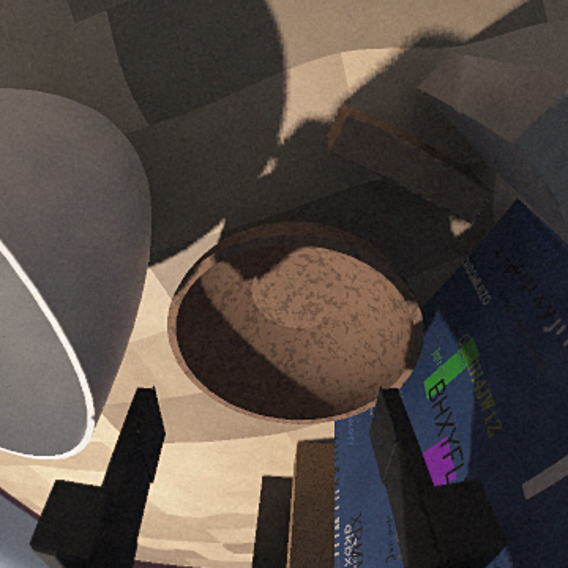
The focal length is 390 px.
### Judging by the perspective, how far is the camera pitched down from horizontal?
54°

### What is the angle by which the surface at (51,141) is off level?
84°

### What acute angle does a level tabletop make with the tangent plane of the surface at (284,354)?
40°

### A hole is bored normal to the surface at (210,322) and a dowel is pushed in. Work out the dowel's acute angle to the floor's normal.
52°

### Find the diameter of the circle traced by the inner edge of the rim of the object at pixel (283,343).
9 centimetres

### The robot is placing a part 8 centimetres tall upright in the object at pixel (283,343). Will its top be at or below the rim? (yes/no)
No

